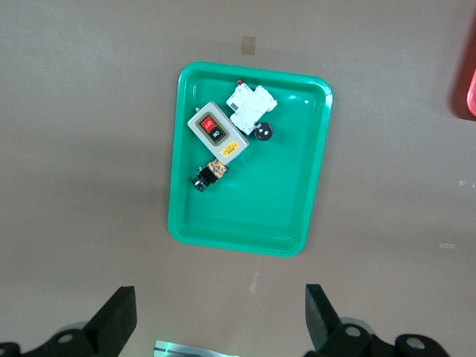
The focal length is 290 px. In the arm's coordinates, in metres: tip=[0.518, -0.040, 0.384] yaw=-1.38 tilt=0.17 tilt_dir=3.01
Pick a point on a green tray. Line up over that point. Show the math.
Green tray: pixel (256, 211)
Where the gripper would land: (245, 163)
Offset right in the picture ~ 0.020 m
Offset up in the picture ~ -0.093 m
Picture right, in the arm's axes = (cos(yaw), sin(yaw)) = (cos(-1.38), sin(-1.38)) = (0.190, -0.982)
Picture up, in the arm's axes = (-sin(yaw), cos(yaw)) = (0.982, 0.190)
Move = offset right * picture right + offset up * picture up = 0.020 * (0.190, -0.982) + (-0.093) * (0.982, 0.190) = (-0.088, -0.037) m
New position = tip + move = (0.518, -0.040) + (-0.088, -0.037) = (0.430, -0.077) m
Length of the move = sqrt((-0.088)**2 + (-0.037)**2) = 0.095 m
Lined up before the move (within 0.02 m)? 0.095 >= 0.02, so no
